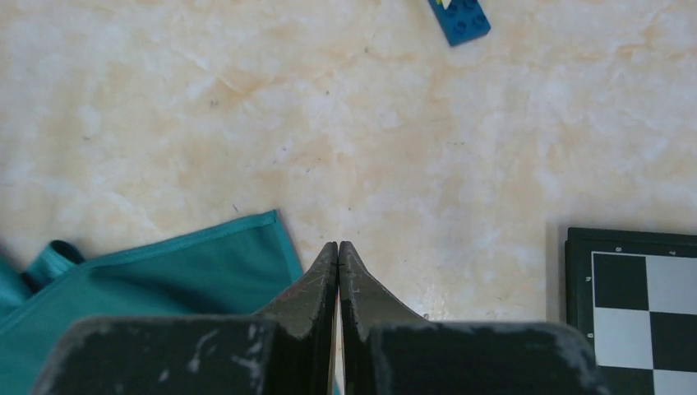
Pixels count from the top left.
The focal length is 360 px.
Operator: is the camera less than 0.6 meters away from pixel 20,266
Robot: Yep
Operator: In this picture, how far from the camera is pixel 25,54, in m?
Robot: 0.279 meters
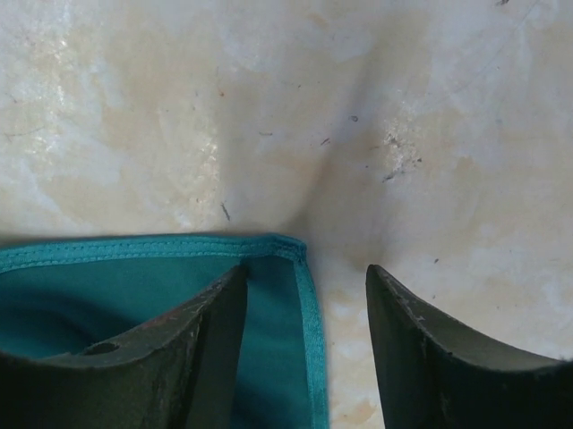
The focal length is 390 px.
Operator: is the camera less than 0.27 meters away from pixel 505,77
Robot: Yep
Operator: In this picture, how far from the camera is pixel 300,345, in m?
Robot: 0.170 meters
